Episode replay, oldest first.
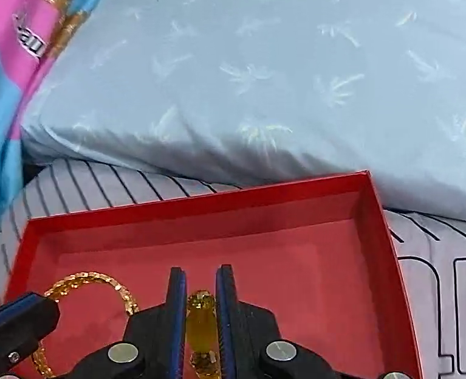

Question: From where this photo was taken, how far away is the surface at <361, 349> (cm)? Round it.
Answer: Approximately 20 cm.

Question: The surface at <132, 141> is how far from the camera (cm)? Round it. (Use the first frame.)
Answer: Approximately 30 cm.

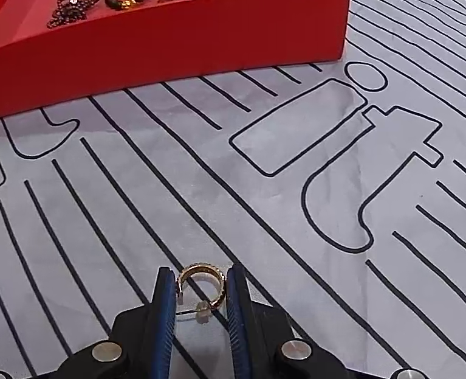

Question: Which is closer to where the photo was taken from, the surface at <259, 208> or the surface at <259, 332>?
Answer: The surface at <259, 332>.

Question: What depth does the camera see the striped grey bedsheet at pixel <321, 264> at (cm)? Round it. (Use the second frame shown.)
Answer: Approximately 14 cm.

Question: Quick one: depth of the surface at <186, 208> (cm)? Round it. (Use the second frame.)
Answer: Approximately 16 cm.

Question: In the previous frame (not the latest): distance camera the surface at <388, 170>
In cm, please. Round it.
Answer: Approximately 24 cm.

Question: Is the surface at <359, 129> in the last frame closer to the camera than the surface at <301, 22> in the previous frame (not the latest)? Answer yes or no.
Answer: Yes.

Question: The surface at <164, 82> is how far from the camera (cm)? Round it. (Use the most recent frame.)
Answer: Approximately 20 cm.

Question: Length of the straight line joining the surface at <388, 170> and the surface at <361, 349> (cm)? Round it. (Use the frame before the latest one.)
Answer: Approximately 12 cm.

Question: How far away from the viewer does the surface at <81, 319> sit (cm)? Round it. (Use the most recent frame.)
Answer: Approximately 13 cm.

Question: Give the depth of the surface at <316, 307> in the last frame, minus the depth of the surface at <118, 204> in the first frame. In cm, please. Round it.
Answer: -17 cm.

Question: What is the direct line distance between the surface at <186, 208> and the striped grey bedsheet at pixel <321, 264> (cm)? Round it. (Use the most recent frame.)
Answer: Approximately 6 cm.

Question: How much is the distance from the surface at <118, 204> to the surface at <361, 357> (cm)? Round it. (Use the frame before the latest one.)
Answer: Approximately 22 cm.

